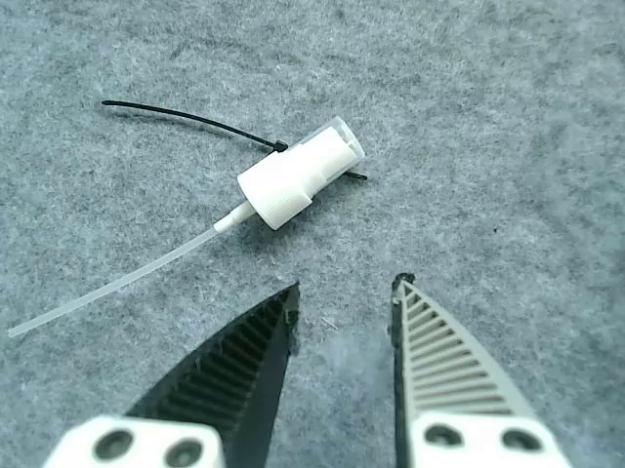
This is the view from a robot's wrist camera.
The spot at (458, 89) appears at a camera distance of 6.3 in.
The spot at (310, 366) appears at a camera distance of 6.1 in.
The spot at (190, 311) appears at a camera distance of 6.4 in.
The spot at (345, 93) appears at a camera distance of 6.6 in.
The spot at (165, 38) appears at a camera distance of 7.2 in.
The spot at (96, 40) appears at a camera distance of 7.3 in.
